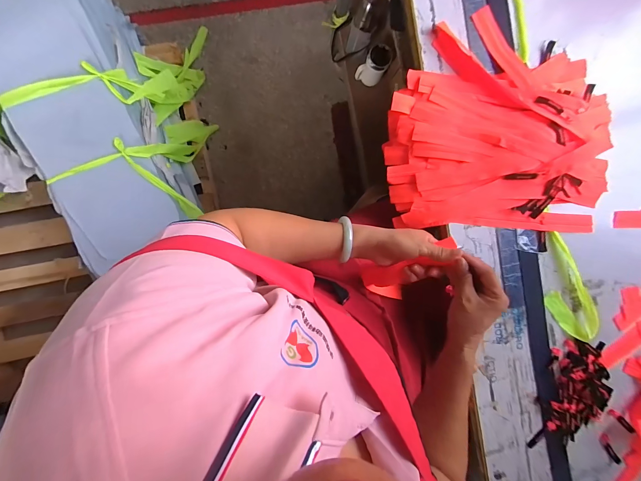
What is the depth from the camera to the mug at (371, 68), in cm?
98.2
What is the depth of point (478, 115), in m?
0.459
